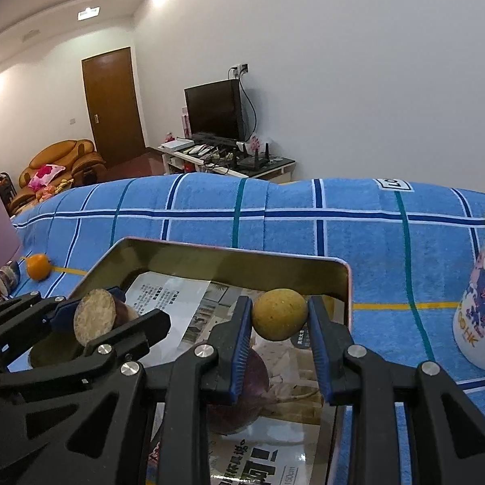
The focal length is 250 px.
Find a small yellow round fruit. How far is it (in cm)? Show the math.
Location: (280, 312)
Edges: (279, 288), (279, 340)
Apparent span = 340 − 288 = 52 px
Physical span ≈ 2.5 cm
Depth = focal length × physical span ÷ apparent span = 250 × 2.5 ÷ 52 = 12.0 cm
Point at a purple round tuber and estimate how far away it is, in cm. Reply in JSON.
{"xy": [226, 420], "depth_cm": 9.6}
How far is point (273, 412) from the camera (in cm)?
12.2
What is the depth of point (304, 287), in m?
0.189
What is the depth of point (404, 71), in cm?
78.2
